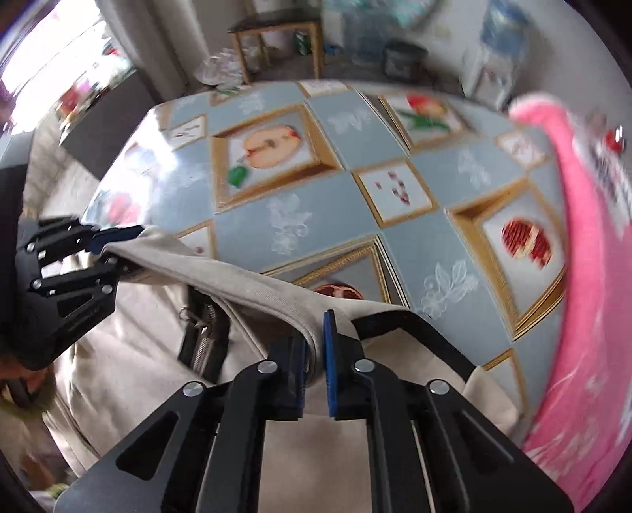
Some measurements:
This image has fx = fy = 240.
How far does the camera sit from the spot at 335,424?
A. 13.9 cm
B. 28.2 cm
A.
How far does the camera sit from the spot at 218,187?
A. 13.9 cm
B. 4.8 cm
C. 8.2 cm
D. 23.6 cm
D.
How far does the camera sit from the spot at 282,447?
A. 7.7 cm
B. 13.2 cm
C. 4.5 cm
B.
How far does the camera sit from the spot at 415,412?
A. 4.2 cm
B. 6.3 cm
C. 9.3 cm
B.
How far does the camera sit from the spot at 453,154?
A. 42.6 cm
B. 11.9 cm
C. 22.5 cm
C.
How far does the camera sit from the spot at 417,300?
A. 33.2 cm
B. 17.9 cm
B.
